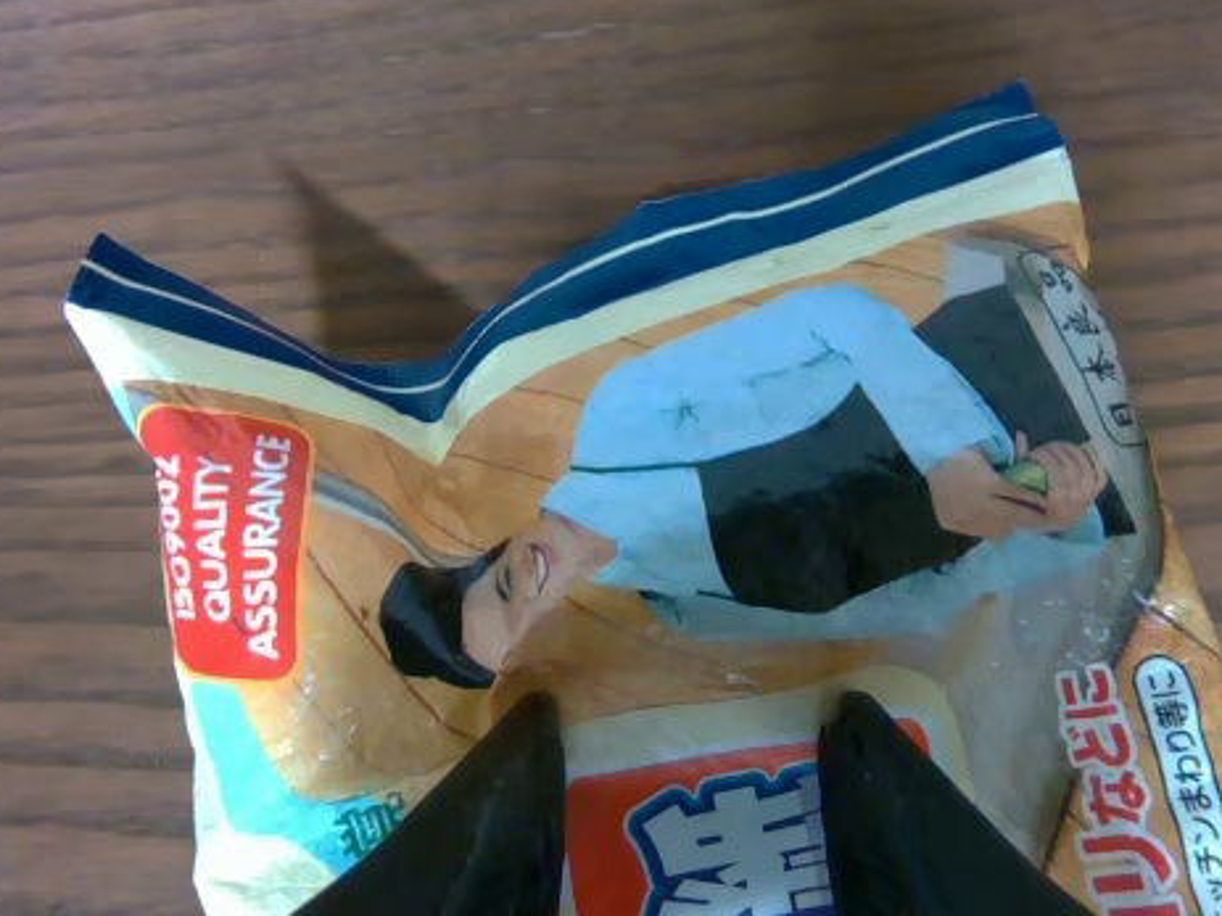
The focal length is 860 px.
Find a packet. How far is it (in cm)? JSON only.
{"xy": [750, 484], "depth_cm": 9.3}
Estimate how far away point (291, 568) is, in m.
0.09
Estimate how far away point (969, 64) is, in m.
0.12
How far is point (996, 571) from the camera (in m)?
0.09
